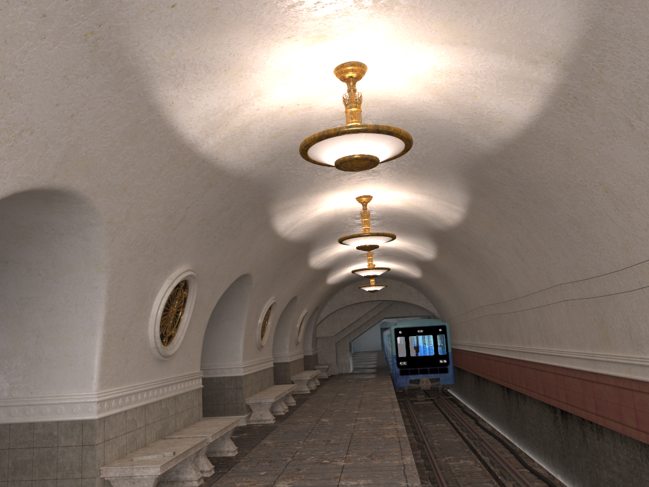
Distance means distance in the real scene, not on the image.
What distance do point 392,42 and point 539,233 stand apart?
13.3ft

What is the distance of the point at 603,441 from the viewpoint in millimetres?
7528

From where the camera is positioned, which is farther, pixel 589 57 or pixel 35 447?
pixel 35 447

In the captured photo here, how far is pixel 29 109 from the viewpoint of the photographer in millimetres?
3483

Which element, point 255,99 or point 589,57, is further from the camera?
point 255,99

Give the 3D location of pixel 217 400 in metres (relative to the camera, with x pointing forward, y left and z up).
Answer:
(11.35, 2.17, -3.17)

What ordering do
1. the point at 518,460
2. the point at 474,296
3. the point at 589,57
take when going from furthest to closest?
the point at 474,296
the point at 518,460
the point at 589,57

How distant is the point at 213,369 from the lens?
1145cm

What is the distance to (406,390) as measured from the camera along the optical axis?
71.0 feet

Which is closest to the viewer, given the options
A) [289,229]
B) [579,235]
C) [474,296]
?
[579,235]

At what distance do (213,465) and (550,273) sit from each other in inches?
215

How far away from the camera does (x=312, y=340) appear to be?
23350 mm

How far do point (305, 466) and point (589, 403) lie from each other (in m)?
3.94

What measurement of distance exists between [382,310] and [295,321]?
28.2 feet

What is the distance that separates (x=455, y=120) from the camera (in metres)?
6.01

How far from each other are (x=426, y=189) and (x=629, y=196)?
403 cm

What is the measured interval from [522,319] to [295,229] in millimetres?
4609

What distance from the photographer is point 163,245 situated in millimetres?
6344

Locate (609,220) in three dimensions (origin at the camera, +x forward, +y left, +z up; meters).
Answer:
(5.67, -2.87, 0.23)

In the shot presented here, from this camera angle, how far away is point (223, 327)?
1149 cm

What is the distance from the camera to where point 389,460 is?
24.0 ft

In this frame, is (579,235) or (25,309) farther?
(579,235)

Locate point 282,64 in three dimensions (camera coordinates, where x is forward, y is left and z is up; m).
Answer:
(4.81, 0.36, 1.53)
